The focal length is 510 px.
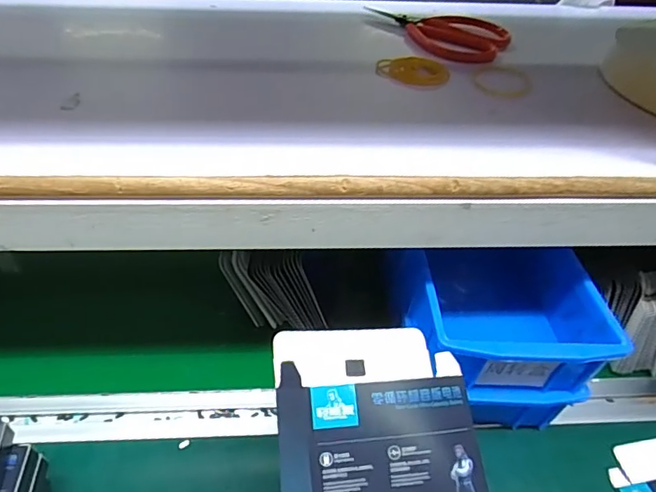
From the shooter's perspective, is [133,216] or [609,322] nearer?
[133,216]

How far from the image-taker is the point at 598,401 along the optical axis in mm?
499

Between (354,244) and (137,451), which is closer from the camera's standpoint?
(354,244)

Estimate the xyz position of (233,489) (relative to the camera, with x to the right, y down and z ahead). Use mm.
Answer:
(-73, 184, 379)

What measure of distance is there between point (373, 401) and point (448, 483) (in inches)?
2.24

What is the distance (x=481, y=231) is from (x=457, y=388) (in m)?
0.108

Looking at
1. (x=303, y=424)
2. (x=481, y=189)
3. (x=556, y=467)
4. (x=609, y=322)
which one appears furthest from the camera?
(x=556, y=467)

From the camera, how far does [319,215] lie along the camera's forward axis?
0.318 meters

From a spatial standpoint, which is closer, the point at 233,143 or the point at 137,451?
the point at 137,451

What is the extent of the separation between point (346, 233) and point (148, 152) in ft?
1.182

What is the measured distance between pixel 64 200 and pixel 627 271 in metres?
0.442

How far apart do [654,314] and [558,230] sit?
6.75 inches

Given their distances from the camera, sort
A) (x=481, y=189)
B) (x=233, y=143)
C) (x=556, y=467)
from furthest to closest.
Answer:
1. (x=233, y=143)
2. (x=556, y=467)
3. (x=481, y=189)

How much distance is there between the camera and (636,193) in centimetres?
33.9

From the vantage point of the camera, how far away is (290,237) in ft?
1.058

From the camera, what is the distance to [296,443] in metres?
0.258

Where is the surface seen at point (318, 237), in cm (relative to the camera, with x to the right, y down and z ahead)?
(-0.7, -0.5, 32.8)

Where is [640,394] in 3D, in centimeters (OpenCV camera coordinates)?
(29.0, 13.9, 51.1)

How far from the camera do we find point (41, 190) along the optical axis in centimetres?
27.3

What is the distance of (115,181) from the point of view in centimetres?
27.9

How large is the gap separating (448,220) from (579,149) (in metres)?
0.142

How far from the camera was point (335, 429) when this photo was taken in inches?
10.25

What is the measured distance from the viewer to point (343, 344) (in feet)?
0.961
